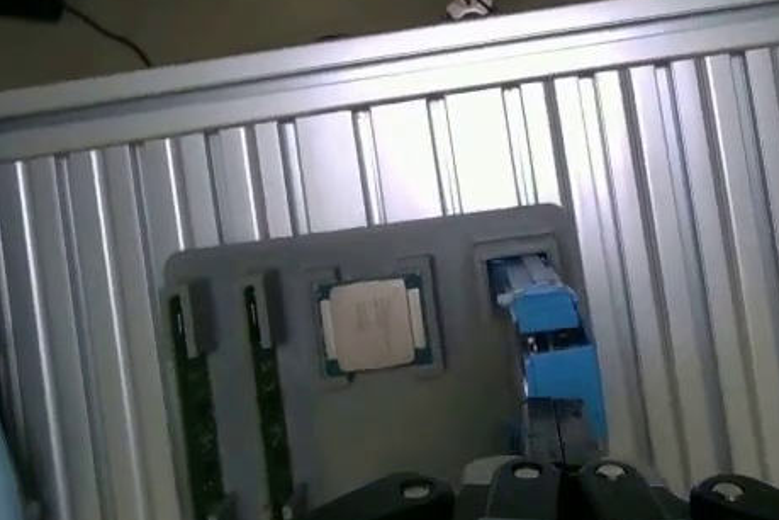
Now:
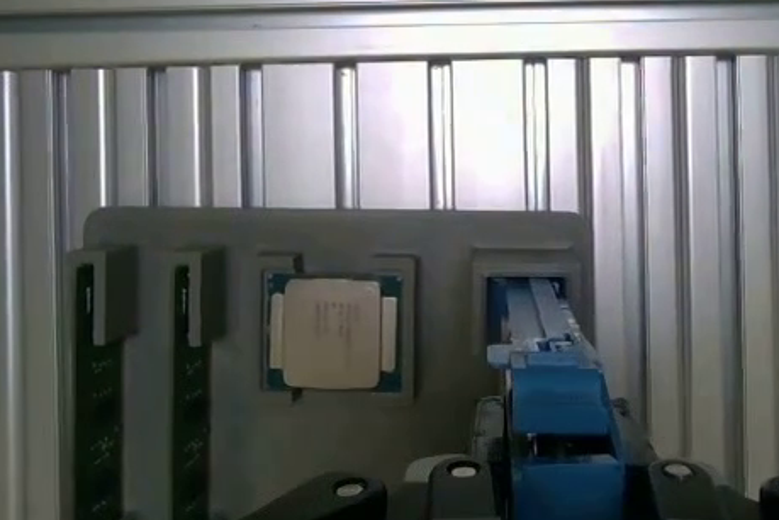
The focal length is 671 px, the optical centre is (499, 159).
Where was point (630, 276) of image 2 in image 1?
[608, 250]
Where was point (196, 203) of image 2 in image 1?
[255, 236]
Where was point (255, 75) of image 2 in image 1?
[289, 127]
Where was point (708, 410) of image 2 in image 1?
[686, 351]
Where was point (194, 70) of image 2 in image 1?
[241, 130]
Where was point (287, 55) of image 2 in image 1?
[311, 108]
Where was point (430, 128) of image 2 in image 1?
[432, 152]
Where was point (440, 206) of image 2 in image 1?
[450, 212]
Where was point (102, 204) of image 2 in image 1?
[180, 247]
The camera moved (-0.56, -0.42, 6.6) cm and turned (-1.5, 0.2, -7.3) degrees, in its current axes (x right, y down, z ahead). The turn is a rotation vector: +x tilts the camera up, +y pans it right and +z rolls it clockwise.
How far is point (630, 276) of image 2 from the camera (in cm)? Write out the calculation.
Same point in image 1: (608, 250)
Lens distortion: small
Corrected for the turn = (608, 250) rotated by (1.5, -0.2, 7.3) degrees = (594, 245)
Disparity in x = 594 - 630 = -36 px
Pixels from centre = 594 - 499 = 95 px
Depth = (focal length * move right - pixels from centre * move ahead) / disparity = (671 * (-0.56) - 95 * 6.6) / (-36) = (-375.76 - 627) / (-36) = -1002.76 / (-36) = 27.9 cm
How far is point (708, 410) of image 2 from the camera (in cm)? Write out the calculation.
Same point in image 1: (686, 351)
Lens distortion: small
Corrected for the turn = (686, 351) rotated by (1.5, -0.2, 7.3) degrees = (658, 354)
Disparity in y = 354 - 410 = -56 px
Pixels from centre = 354 - 159 = 195 px
Depth = (focal length * move down - pixels from centre * move ahead) / disparity = (671 * (-0.42) - 195 * 6.6) / (-56) = (-281.82 - 1287) / (-56) = -1568.82 / (-56) = 28.0 cm
